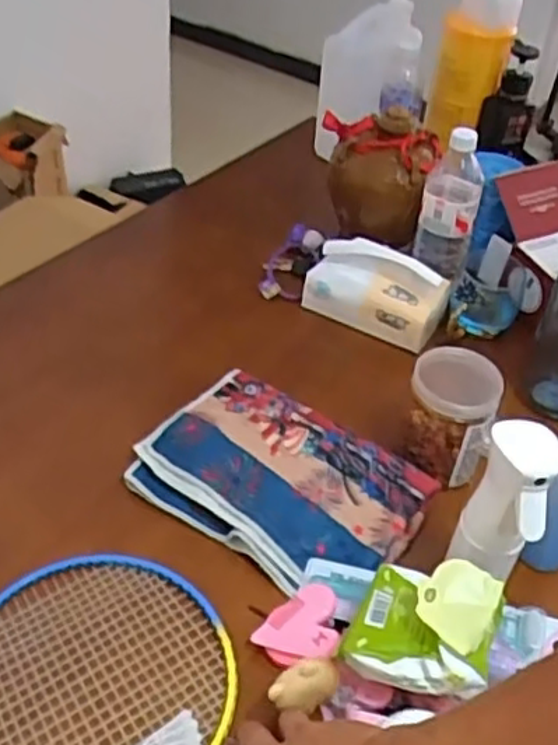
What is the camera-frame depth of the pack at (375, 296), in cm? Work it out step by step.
Edge pixels: (313, 266), (442, 318)
Real span across the line of sight ≈ 16.7 cm
Span in pixels = √((442 - 313)² + (318 - 266)²) = 139 px
Focal length ≈ 810 px
Depth = focal length × real span / span in pixels = 810 × 16.7 / 139 = 97.3 cm
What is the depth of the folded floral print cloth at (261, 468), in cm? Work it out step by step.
Edge pixels: (165, 419), (398, 558)
Real span across the line of sight ≈ 26.3 cm
Span in pixels = √((398 - 165)² + (558 - 419)²) = 271 px
Depth = focal length × real span / span in pixels = 810 × 26.3 / 271 = 78.6 cm
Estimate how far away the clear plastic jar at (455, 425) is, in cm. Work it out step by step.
Edge pixels: (454, 346), (454, 488)
Real span across the line of sight ≈ 13.9 cm
Span in pixels = 488 - 346 = 142 px
Depth = focal length × real span / span in pixels = 810 × 13.9 / 142 = 79.3 cm
